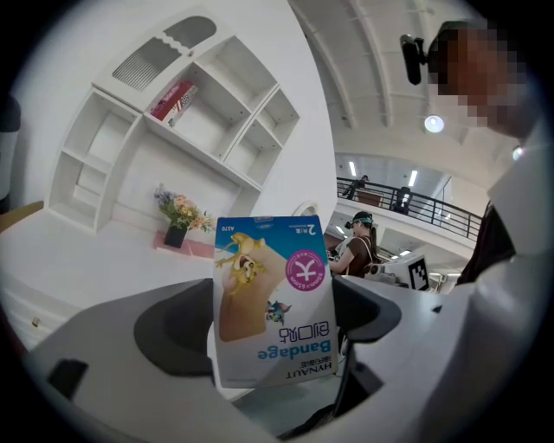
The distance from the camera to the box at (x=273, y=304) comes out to 0.08 metres.
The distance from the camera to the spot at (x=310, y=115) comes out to 1.20 metres.
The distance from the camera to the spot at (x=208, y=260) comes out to 0.69 metres.
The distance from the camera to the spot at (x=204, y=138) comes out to 0.66 metres.
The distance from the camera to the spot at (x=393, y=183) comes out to 4.19 metres.
